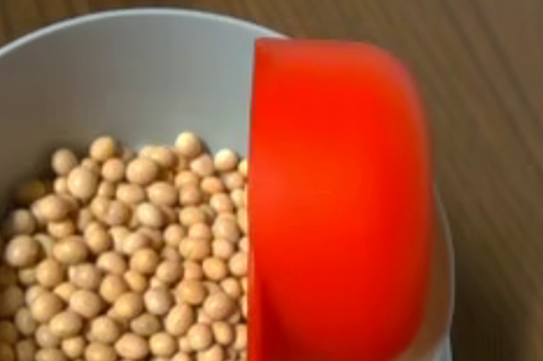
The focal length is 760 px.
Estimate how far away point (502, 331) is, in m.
0.258
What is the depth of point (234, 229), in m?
0.196
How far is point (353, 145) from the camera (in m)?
0.118
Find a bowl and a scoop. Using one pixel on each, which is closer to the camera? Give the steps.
Bowl: pixel (134, 75), depth ≈ 19.1 cm
Scoop: pixel (341, 171), depth ≈ 11.6 cm
Compare the depths: 11.6 < 19.1
Closer: scoop
